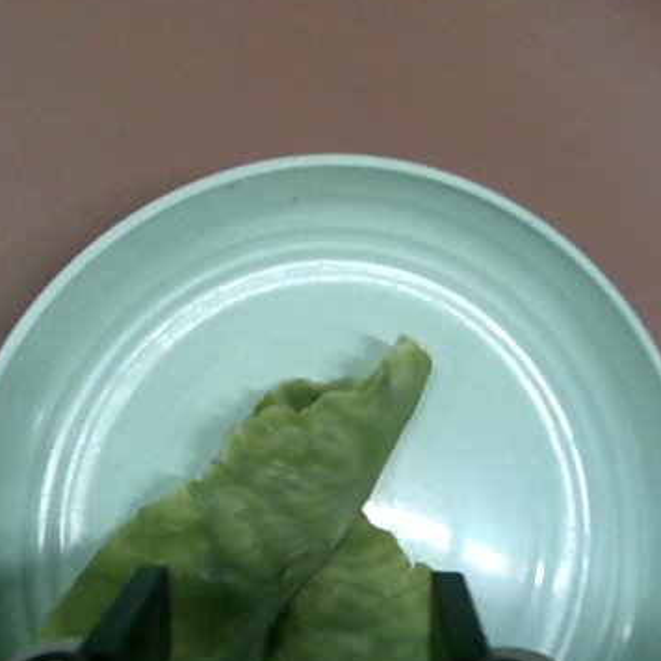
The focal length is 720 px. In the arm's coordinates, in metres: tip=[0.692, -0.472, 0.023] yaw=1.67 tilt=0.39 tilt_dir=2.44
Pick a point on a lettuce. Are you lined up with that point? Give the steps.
Lettuce: pixel (301, 513)
Spot straight below the gripper: (289, 618)
Error right in the image: about 0.002 m
Error up in the image: about 0.025 m
Image right, in the arm's axes = (cos(yaw), sin(yaw)) = (cos(1.67), sin(1.67)) = (-0.099, 0.995)
Image up, in the arm's axes = (-sin(yaw), cos(yaw)) = (-0.995, -0.099)
Move = error right * image right + error up * image up = 0.002 * (-0.099, 0.995) + 0.025 * (-0.995, -0.099) = (-0.025, 0.000) m
New position = tip + move = (0.692, -0.472) + (-0.025, 0.000) = (0.667, -0.472) m
Distance to move = sqrt((-0.025)^2 + 0.000^2) = 0.025 m
Lined up (within 0.02 m)? 0.025 >= 0.02, so no
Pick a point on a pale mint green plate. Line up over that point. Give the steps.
Pale mint green plate: pixel (580, 420)
Spot straight below the gripper: (289, 618)
Error right in the image: about 0.091 m
Error up in the image: about 0.050 m
Image right, in the arm's axes = (cos(yaw), sin(yaw)) = (cos(1.67), sin(1.67)) = (-0.099, 0.995)
Image up, in the arm's axes = (-sin(yaw), cos(yaw)) = (-0.995, -0.099)
Move = error right * image right + error up * image up = 0.091 * (-0.099, 0.995) + 0.050 * (-0.995, -0.099) = (-0.059, 0.086) m
New position = tip + move = (0.692, -0.472) + (-0.059, 0.086) = (0.633, -0.386) m
Distance to move = sqrt((-0.059)^2 + 0.086^2) = 0.104 m
Lined up before the move (within 0.02 m)? 0.104 >= 0.02, so no
